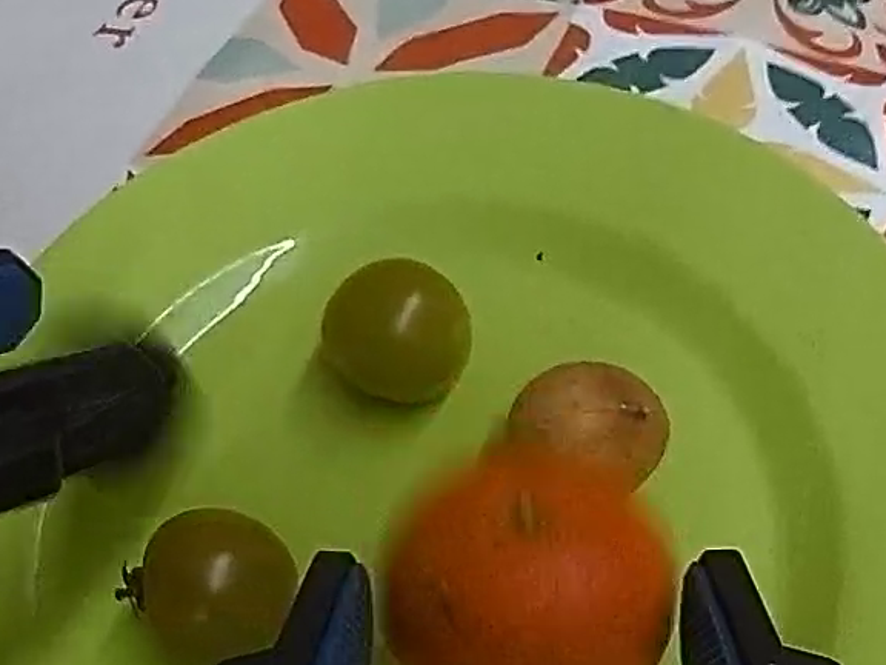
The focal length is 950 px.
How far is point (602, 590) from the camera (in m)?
0.099
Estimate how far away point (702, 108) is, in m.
0.239
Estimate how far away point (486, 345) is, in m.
0.195
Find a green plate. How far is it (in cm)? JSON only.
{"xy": [745, 248], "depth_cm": 19.1}
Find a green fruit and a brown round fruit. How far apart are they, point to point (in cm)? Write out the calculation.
Green fruit: pixel (394, 328), depth ~ 17.5 cm
Brown round fruit: pixel (591, 421), depth ~ 15.9 cm
Gap in the image plane ~ 3.9 cm
Depth gap = 17.5 - 15.9 = 1.6 cm
Total distance = sqrt(gap in the image plane**2 + depth gap**2) = sqrt(3.9**2 + 1.6**2) = 4.2 cm
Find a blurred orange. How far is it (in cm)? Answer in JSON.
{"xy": [529, 594], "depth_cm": 9.8}
